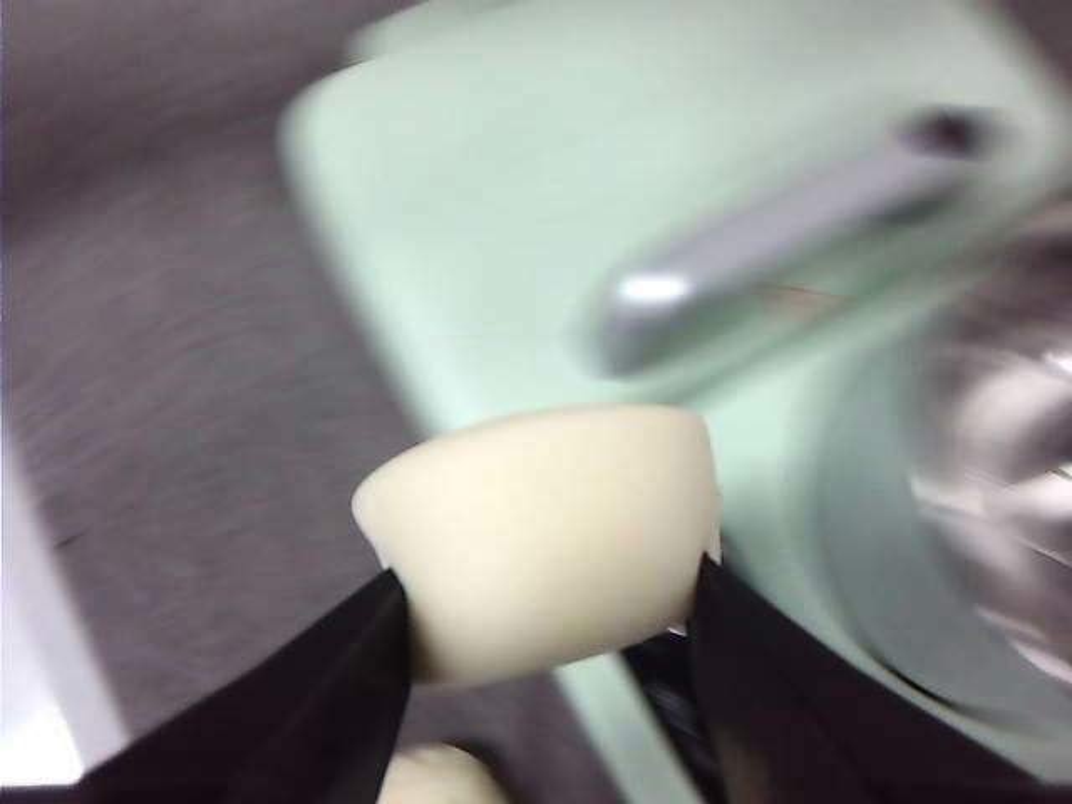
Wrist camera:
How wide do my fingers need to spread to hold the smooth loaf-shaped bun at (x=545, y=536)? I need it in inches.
It's about 1.4 inches across.
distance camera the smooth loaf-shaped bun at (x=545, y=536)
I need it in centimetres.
Somewhere near 10.5 centimetres.
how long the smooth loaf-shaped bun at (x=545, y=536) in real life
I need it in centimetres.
It comes to about 5.0 centimetres.
